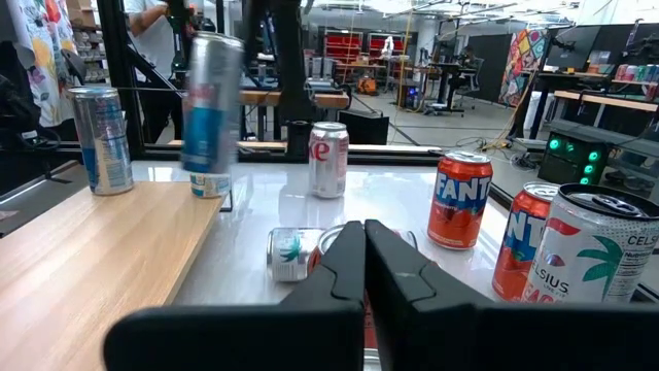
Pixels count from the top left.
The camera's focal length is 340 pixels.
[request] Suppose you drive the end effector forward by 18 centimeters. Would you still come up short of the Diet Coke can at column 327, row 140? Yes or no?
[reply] Yes
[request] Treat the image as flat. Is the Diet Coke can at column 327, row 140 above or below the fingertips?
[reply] Above
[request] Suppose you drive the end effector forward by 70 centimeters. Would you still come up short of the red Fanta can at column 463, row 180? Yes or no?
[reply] No
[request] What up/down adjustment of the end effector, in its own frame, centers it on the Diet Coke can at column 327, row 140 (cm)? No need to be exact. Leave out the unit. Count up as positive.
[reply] -7
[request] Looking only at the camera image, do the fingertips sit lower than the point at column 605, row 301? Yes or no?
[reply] No
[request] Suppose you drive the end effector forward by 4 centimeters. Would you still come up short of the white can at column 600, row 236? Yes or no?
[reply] Yes
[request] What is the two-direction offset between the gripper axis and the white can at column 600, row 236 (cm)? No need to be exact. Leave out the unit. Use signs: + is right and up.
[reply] +15, -4
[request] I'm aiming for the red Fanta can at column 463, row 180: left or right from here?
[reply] right
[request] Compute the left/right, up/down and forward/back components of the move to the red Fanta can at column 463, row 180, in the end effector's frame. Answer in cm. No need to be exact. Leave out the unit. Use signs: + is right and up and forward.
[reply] +15, -8, +29
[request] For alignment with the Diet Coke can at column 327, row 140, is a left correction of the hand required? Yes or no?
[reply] Yes
